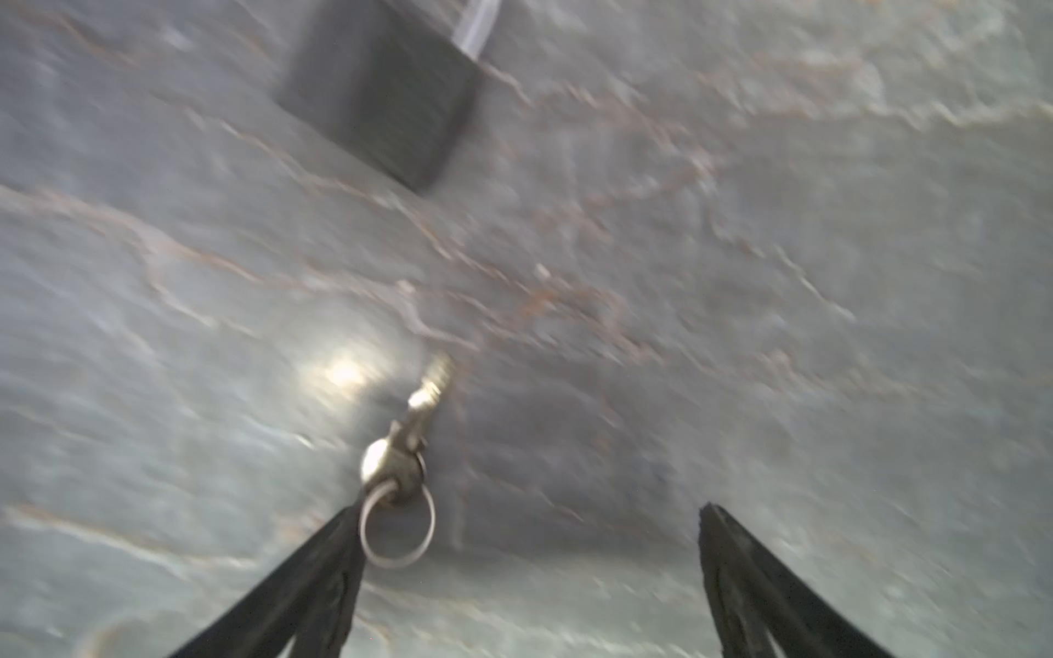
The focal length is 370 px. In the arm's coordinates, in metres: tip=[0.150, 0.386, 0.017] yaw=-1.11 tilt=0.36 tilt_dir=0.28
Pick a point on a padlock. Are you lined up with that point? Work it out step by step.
Padlock: at (381, 80)
Going straight down, the gripper lands at: (526, 510)
Gap right in the image ≈ -0.031 m
Gap up in the image ≈ 0.096 m
Image right, in the arm's axes = (cos(yaw), sin(yaw)) = (cos(-1.11), sin(-1.11)) = (0.445, -0.896)
Image up, in the arm's axes = (-sin(yaw), cos(yaw)) = (0.896, 0.445)
Move = gap right × image right + gap up × image up = -0.031 × (0.445, -0.896) + 0.096 × (0.896, 0.445) = (0.072, 0.070) m
Target = tip + move = (0.150, 0.386) + (0.072, 0.070) = (0.222, 0.456) m
Length of the move = √(0.072² + 0.070²) = 0.100 m
Lined up (within 0.02 m)? 0.100 ≥ 0.02, so no
